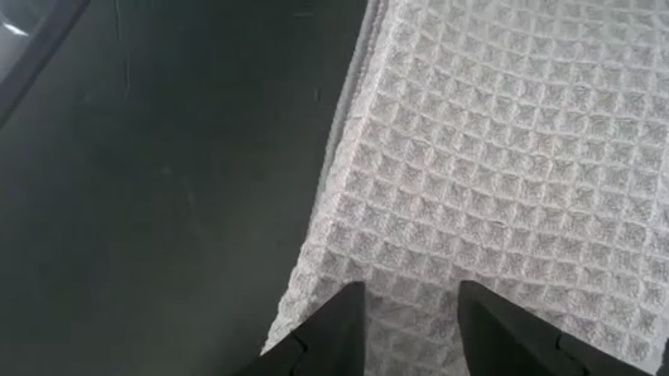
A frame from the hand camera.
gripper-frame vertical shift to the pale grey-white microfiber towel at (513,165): 32 millimetres up
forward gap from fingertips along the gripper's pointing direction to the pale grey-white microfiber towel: 25 millimetres
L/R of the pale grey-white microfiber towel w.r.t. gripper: right
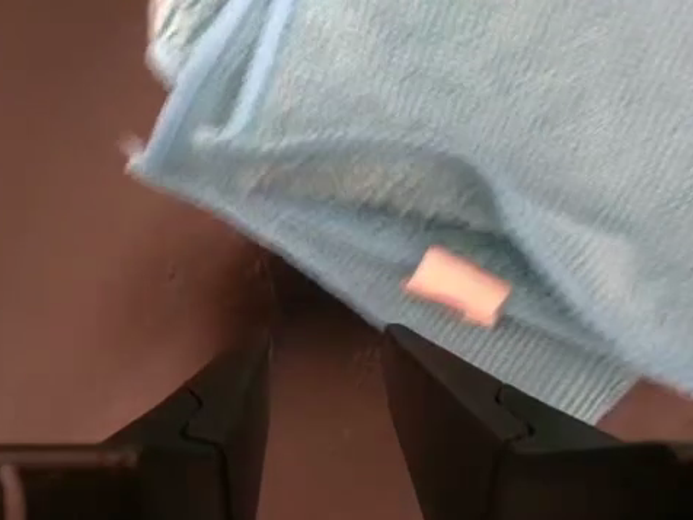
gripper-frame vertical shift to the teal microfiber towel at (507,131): 47 millimetres up
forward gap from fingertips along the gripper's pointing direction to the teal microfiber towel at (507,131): 23 millimetres
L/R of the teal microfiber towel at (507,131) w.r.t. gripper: right
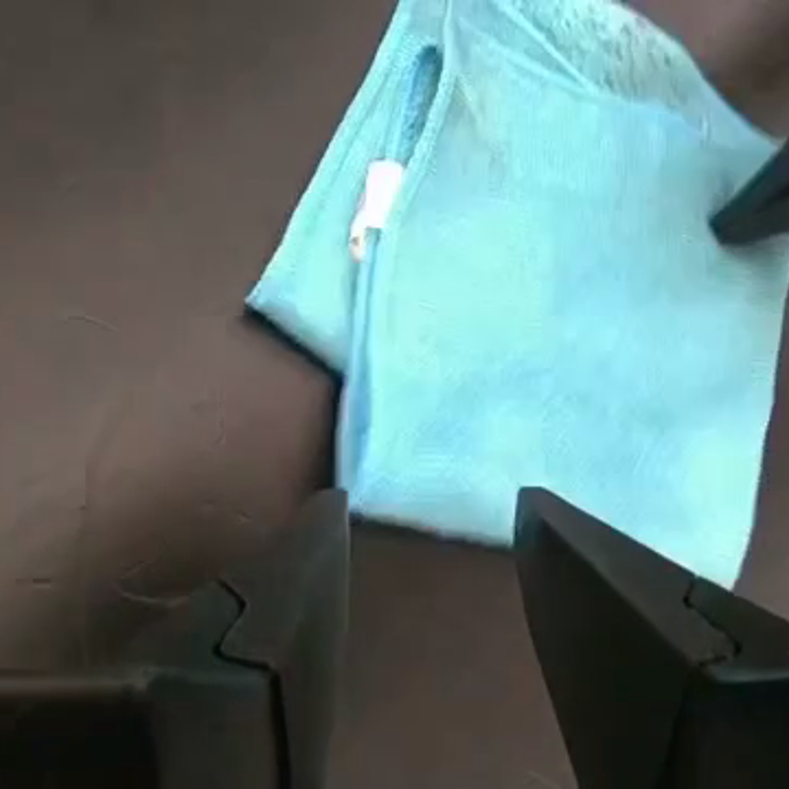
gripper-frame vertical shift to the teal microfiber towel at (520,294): 14 millimetres up
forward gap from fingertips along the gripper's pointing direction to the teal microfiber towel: 111 millimetres
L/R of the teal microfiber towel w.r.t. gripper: right
